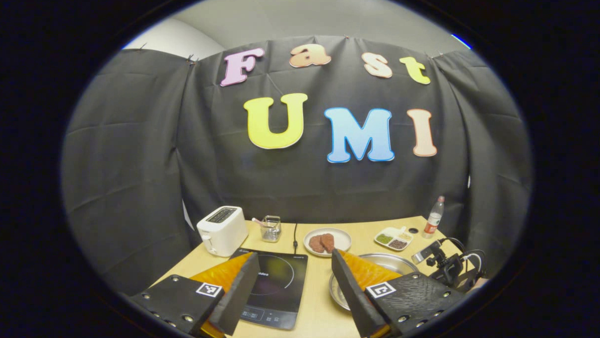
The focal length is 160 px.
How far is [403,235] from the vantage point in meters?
0.595

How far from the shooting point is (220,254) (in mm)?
507

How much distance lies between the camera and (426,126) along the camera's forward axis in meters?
0.713

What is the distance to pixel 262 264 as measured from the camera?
0.445 metres

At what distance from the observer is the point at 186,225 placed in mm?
833

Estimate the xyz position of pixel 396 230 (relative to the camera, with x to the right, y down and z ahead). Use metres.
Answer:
(0.503, 0.352, 0.654)

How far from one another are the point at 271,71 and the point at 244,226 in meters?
0.975

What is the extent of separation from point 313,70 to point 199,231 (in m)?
1.067

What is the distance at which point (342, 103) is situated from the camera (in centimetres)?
75.6

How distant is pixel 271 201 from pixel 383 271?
83.9 centimetres

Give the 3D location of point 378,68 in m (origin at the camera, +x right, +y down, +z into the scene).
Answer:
(0.476, -0.695, 0.689)

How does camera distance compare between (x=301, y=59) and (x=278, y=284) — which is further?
(x=301, y=59)

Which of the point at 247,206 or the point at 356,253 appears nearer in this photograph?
the point at 356,253

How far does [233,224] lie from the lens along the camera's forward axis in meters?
0.591

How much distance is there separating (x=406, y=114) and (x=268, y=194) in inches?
38.15

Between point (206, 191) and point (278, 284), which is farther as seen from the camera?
point (206, 191)

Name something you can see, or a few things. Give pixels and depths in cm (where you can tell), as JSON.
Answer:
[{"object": "cooktop", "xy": [276, 285], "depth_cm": 34.7}, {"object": "pot", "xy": [393, 264], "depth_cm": 37.4}, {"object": "white toaster", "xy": [221, 230], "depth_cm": 51.1}, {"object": "water bottle", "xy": [433, 223]}, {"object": "wire holder", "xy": [270, 228]}]

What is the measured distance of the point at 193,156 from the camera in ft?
2.910
